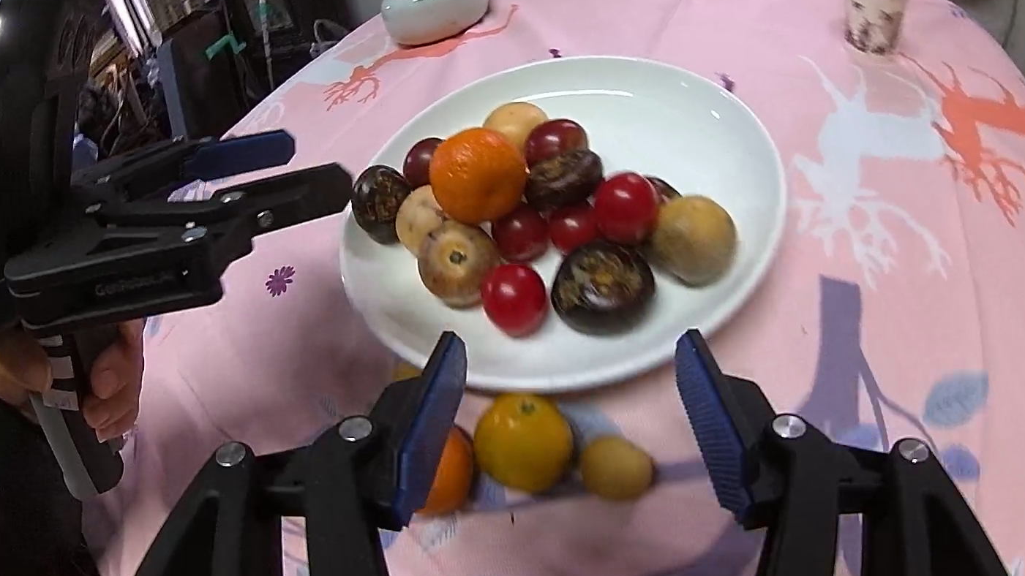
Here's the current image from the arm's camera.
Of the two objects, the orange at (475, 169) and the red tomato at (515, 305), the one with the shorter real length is the red tomato.
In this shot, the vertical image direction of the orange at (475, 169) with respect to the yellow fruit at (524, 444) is up.
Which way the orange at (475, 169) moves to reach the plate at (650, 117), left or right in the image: right.
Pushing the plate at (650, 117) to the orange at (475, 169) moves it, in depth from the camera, closer
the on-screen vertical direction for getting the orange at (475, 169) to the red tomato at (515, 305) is down
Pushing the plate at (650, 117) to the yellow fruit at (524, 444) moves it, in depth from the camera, closer
